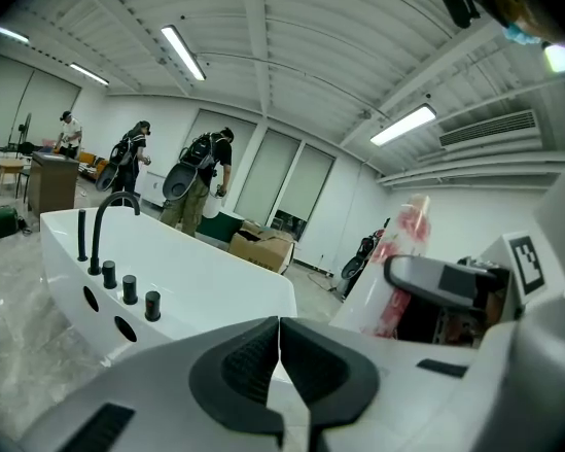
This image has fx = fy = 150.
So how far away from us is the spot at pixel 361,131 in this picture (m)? About 2.383 m from the camera.
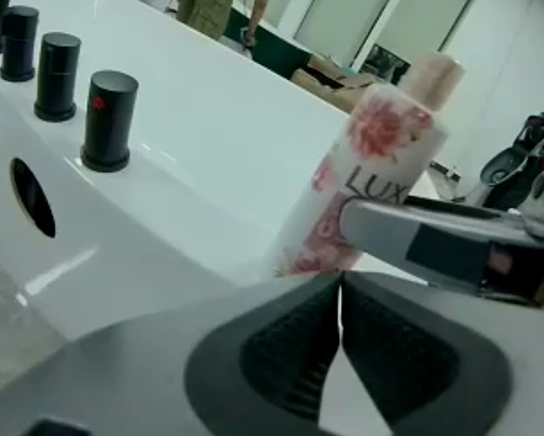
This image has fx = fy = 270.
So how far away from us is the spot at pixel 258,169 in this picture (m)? About 0.995 m from the camera.
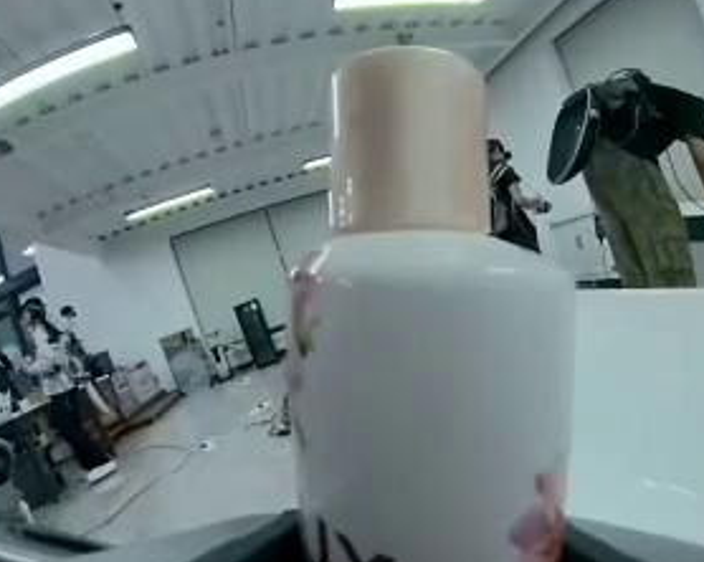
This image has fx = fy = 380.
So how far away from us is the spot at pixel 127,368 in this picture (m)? About 6.233 m from the camera.
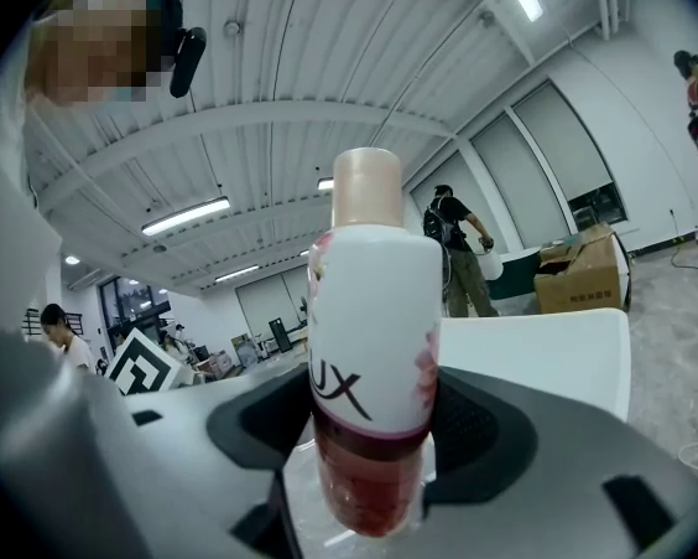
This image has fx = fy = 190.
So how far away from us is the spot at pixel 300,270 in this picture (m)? About 6.681 m from the camera.
